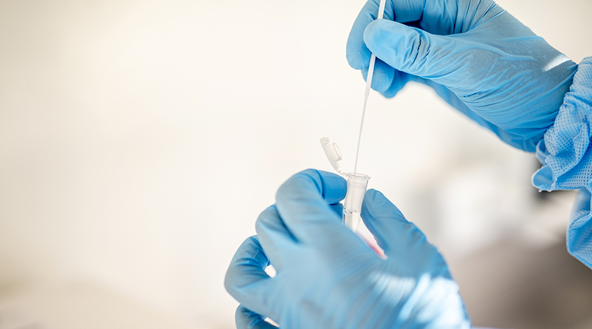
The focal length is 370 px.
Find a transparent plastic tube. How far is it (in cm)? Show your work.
Position in the image: (352, 185)
Edge pixels: (325, 137), (357, 229)
Size in pixels = √((357 − 325)² + (229 − 137)²) = 97 px
Physical size ≈ 5.2 cm
Distance from the camera = focal length × physical size ÷ size in pixels = 370 × 5.2 ÷ 97 = 19.8 cm
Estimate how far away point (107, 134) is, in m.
0.25
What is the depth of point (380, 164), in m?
0.29
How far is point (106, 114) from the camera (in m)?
0.25
